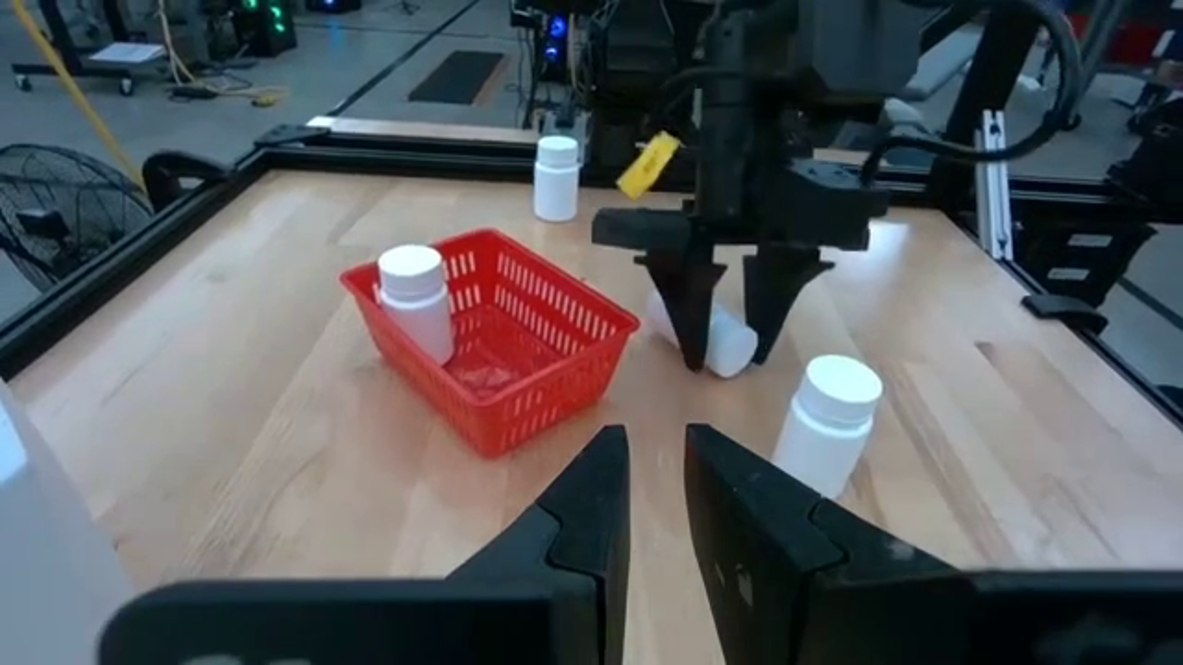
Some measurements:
The red basket at (544, 331) doesn't move. Which way, right or left, does the smooth round cap at (840, 390) need to travel in the image to reach it?
left
Would the robot find the smooth round cap at (840, 390) narrow enough for its fingers, which open to 2 cm?
no
